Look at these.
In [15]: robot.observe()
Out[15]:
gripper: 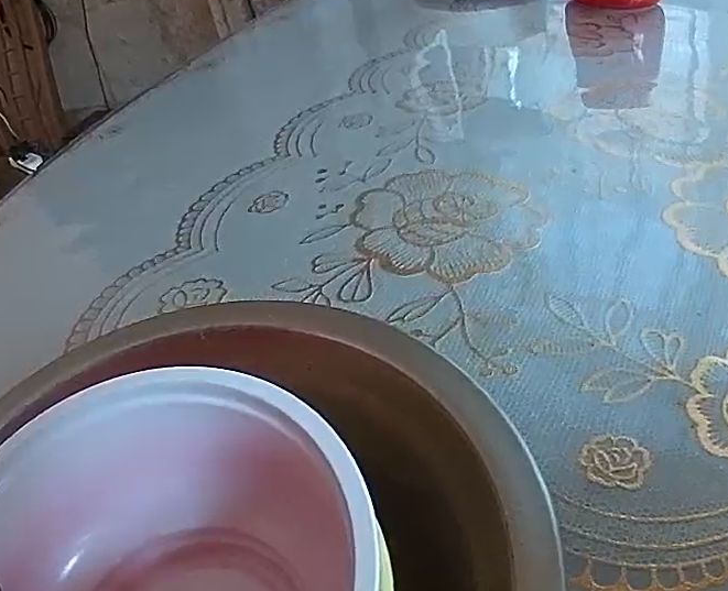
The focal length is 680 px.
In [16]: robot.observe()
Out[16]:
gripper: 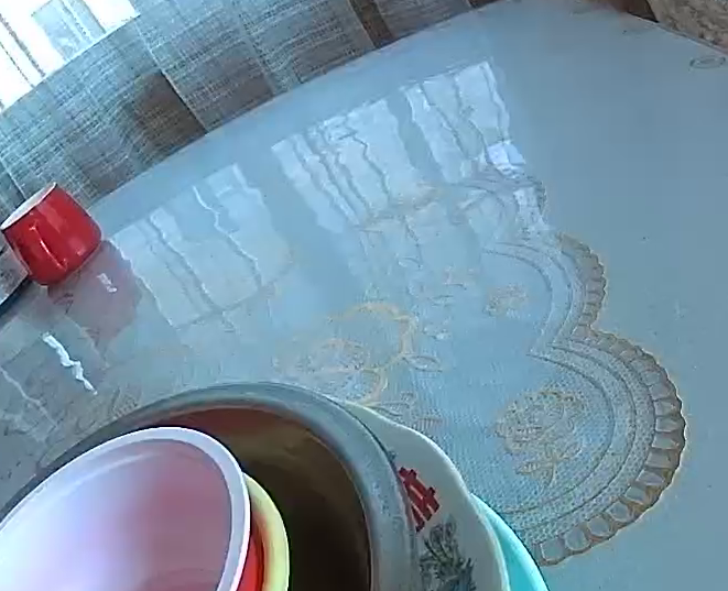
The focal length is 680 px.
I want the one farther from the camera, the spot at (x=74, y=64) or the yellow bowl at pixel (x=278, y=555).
Of the spot at (x=74, y=64) and the yellow bowl at pixel (x=278, y=555), the more remote from the camera is the spot at (x=74, y=64).
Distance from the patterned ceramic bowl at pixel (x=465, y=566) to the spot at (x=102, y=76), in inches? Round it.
As the crow flies, the spot at (x=102, y=76) to the patterned ceramic bowl at pixel (x=465, y=566) is 45 inches.
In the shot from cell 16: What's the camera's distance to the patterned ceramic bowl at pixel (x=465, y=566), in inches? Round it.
From the look of it, the patterned ceramic bowl at pixel (x=465, y=566) is 6 inches from the camera.
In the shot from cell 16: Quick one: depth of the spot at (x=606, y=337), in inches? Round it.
From where the picture was taken, the spot at (x=606, y=337) is about 10 inches away.
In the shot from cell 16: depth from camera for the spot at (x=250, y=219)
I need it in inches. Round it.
Measured from the camera, the spot at (x=250, y=219) is 21 inches away.
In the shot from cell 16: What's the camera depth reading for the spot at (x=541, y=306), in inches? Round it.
The spot at (x=541, y=306) has a depth from the camera of 11 inches.
